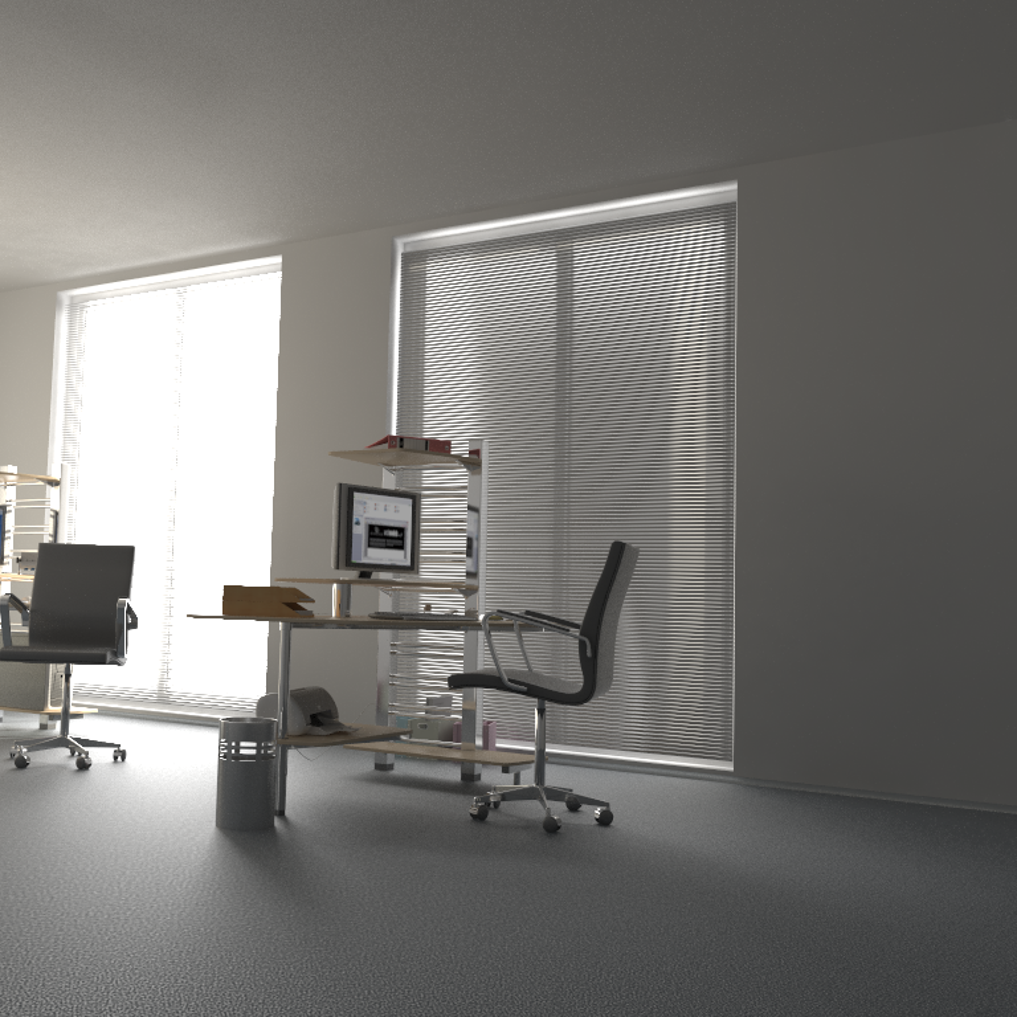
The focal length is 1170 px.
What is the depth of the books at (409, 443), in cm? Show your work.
Edges: (366, 446), (451, 452)
Physical size ≈ 39.4 cm
Apparent size = √((451 - 366)² + (452 - 446)²) = 85 px
Distance = focal length · physical size / apparent size = 1170 · 39.4 / 85 = 542.3 cm
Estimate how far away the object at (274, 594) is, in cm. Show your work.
Edges: (222, 597), (312, 598)
Physical size ≈ 34.8 cm
Apparent size = √((312 - 222)² + (598 - 597)²) = 90 px
Distance = focal length · physical size / apparent size = 1170 · 34.8 / 90 = 452.4 cm
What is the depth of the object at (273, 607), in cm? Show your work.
Edges: (222, 607), (312, 612)
Physical size ≈ 35.1 cm
Apparent size = √((312 - 222)² + (612 - 607)²) = 90 px
Distance = focal length · physical size / apparent size = 1170 · 35.1 / 90 = 456.3 cm
